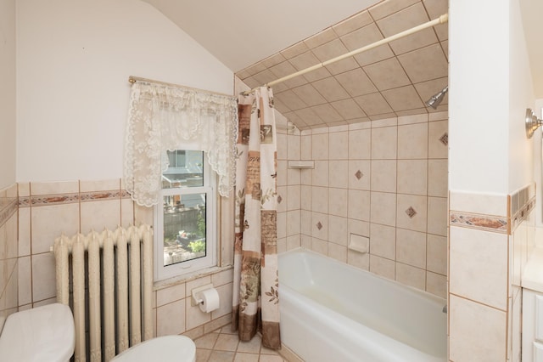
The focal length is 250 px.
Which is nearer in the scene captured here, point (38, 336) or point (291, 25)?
point (38, 336)

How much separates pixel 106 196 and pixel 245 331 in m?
1.42

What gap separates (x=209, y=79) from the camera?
2061 millimetres

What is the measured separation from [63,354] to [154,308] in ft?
3.31

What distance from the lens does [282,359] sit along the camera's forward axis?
1.84 meters

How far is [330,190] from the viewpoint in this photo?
2.56 metres

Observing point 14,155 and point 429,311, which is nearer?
point 14,155

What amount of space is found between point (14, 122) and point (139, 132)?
1.94 feet

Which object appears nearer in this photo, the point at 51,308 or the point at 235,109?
the point at 51,308

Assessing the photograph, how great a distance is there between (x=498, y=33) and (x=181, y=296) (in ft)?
7.53

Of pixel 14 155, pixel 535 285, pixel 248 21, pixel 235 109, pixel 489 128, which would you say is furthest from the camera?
pixel 235 109

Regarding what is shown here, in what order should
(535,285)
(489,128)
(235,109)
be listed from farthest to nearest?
(235,109), (535,285), (489,128)

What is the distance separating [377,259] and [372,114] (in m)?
1.24

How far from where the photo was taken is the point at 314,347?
64.9 inches

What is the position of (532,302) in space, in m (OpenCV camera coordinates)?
(1.14, 0.53, 1.11)

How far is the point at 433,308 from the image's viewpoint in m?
1.79

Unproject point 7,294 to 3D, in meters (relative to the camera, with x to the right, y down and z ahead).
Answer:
(-1.14, 0.49, 1.10)

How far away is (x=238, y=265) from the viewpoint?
6.91 ft

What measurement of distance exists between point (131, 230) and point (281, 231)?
4.88ft

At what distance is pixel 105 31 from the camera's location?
1.63 m

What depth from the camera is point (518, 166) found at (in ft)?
3.67

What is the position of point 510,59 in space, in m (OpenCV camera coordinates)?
(0.83, -0.43, 0.89)

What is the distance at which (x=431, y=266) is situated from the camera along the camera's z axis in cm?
188
